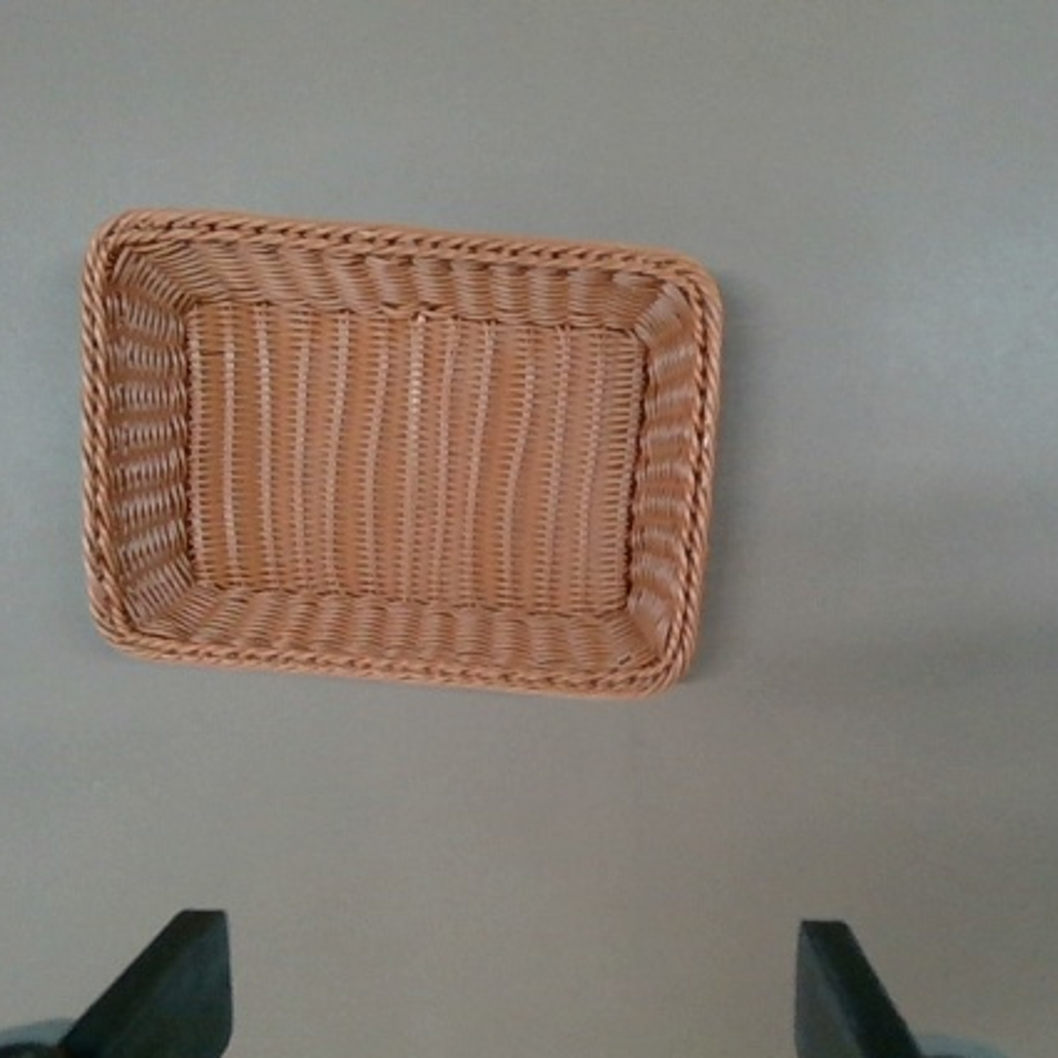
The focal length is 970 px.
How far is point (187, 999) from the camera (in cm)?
13.6
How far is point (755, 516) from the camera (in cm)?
59.1
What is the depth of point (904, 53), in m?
0.55
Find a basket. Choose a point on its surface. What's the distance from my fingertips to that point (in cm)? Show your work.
Where the fingertips would meet: pixel (514, 973), depth ≈ 16.4 cm
Basket: pixel (399, 454), depth ≈ 58.7 cm
Forward = object depth − fingertip depth = 58.7 − 16.4 = 42.3 cm
Right of the fingertips ≈ -9.7 cm
Down from the fingertips ≈ -15.6 cm
Distance = √(forward² + right² + down²) = √(42.3² + (-9.7)² + (-15.6)²) = 46.1 cm
